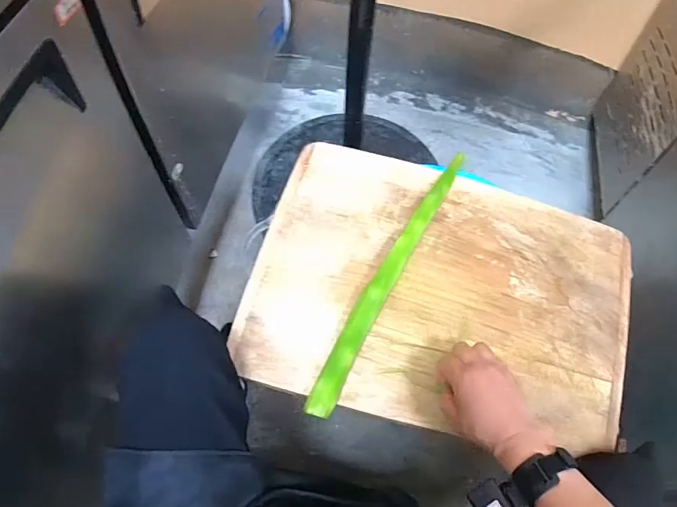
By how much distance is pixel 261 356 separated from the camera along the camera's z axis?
524 mm

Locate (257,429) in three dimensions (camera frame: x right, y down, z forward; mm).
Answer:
(-154, 315, 814)

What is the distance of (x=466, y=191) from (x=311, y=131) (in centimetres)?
55.0

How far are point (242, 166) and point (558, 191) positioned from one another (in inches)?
32.03

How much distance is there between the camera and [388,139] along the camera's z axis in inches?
43.79

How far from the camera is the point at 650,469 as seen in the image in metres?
0.378

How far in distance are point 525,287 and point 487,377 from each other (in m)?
0.175

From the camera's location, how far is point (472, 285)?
1.847ft

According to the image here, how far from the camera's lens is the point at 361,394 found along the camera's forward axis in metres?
0.503

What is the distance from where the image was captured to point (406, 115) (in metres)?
1.161

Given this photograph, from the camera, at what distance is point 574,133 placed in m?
1.166

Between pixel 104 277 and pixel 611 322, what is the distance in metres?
0.663

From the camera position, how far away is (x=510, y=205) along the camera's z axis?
2.035ft

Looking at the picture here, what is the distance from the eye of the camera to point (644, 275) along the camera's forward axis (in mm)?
683

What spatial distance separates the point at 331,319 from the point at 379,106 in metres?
0.788

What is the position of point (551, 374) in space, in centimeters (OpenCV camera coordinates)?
(25.8, 14.3, 51.7)

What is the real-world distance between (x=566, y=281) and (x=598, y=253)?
76 millimetres

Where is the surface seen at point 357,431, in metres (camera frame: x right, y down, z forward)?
(0.031, 0.320, 0.811)
